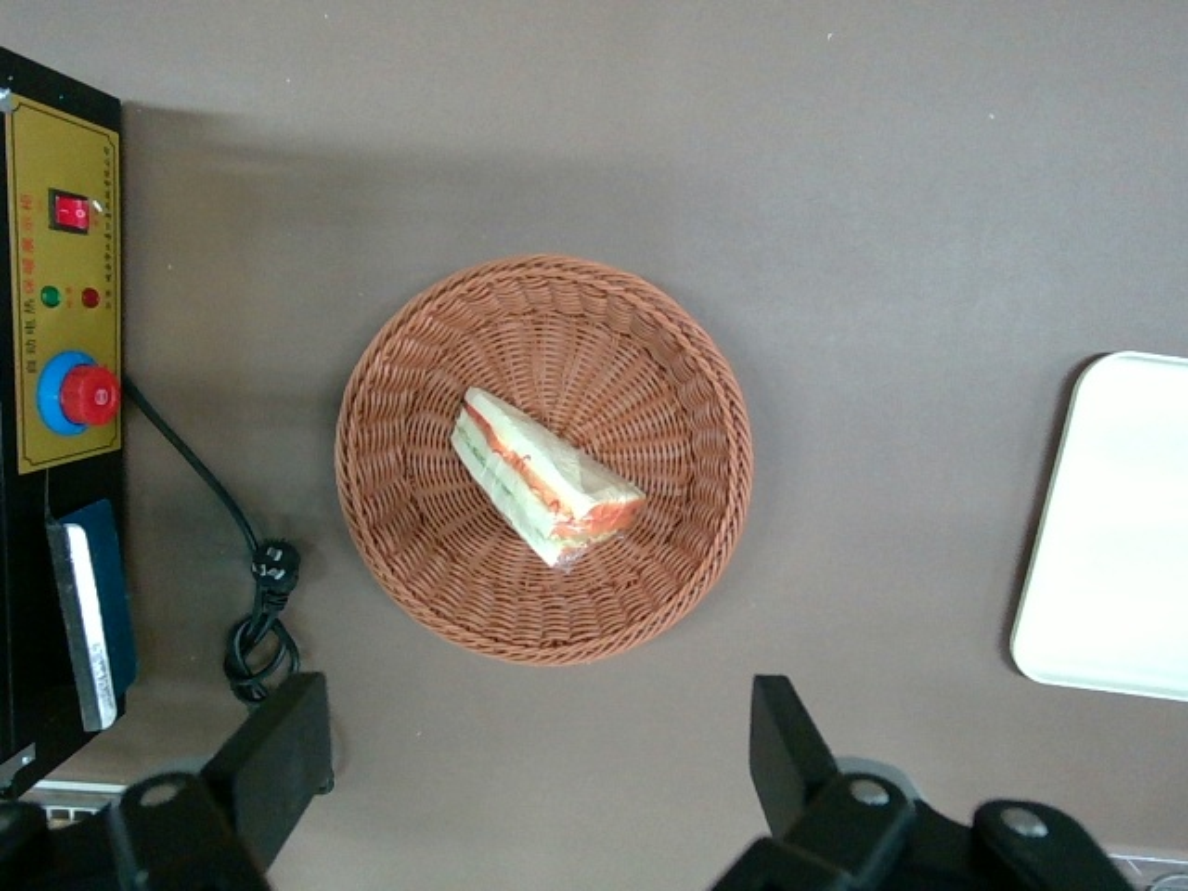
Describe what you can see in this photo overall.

A round woven basket with a wrapped sandwich in it sits on a plain grey surface. To the left is a black machine with a gold control panel and a coiled power cord, and to the right is part of a white, round-cornered rectangular object. Two black gripper arms reach in from the bottom of the picture.

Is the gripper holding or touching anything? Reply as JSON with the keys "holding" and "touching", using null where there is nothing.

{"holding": null, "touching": null}

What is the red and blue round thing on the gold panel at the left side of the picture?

A control knob

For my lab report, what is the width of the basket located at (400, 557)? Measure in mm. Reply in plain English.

Something like 293 mm.

